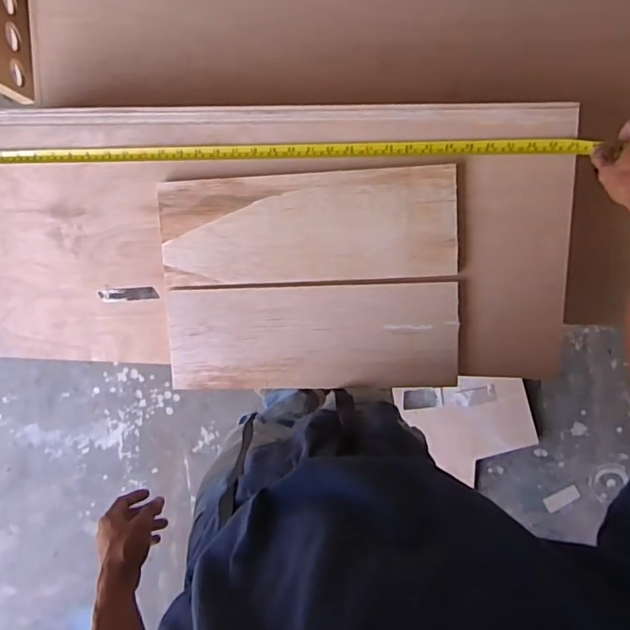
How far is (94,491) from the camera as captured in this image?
4.920 feet

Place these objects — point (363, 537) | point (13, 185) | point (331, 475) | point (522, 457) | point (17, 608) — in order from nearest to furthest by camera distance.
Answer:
point (363, 537), point (331, 475), point (13, 185), point (522, 457), point (17, 608)

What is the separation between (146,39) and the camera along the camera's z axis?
0.832 meters

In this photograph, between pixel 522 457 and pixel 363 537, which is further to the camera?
pixel 522 457

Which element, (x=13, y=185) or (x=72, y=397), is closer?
(x=13, y=185)

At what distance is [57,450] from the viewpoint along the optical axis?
4.918 ft

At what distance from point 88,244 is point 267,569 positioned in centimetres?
52.3

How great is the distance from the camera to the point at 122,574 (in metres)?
0.612

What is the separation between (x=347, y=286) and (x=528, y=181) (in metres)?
0.263

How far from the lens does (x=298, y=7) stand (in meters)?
0.826

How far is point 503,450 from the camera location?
4.365 ft

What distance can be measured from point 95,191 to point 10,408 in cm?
104.2

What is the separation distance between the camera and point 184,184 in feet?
2.284

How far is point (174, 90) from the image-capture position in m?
0.876

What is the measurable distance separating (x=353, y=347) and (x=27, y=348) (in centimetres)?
47.3

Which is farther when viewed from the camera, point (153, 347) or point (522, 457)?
point (522, 457)

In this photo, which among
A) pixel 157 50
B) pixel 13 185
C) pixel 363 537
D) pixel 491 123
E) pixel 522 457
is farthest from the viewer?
pixel 522 457

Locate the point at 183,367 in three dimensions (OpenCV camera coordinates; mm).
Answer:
(-181, 72, 731)

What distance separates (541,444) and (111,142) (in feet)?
4.066

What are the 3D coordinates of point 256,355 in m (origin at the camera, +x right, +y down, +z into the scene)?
(-0.079, 0.055, 0.718)

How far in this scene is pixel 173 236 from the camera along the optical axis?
715mm

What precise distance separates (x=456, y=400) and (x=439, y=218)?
2.563ft

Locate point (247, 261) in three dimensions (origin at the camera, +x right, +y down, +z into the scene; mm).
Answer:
(-89, -71, 701)
